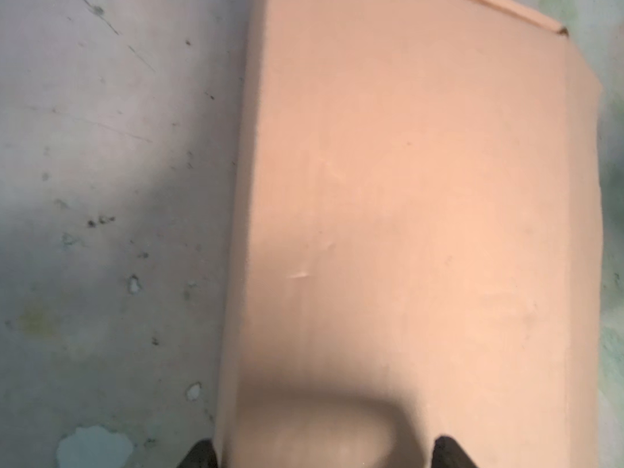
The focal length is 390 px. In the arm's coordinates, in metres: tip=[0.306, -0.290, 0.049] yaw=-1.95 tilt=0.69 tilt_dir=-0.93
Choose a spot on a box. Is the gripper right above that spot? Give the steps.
Box: at (411, 311)
Spot straight below the gripper: (318, 457)
Error right in the image ≈ 0.024 m
Error up in the image ≈ 0.032 m
Image right, in the arm's axes = (cos(yaw), sin(yaw)) = (cos(-1.95), sin(-1.95)) = (-0.370, -0.929)
Image up, in the arm's axes = (-sin(yaw), cos(yaw)) = (0.929, -0.370)
Move = error right × image right + error up × image up = 0.024 × (-0.370, -0.929) + 0.032 × (0.929, -0.370) = (0.021, -0.034) m
New position = tip + move = (0.306, -0.290) + (0.021, -0.034) = (0.327, -0.324) m
Length of the move = √(0.021² + (-0.034)²) = 0.040 m
Lined up (within 0.02 m)? 0.040 ≥ 0.02, so no
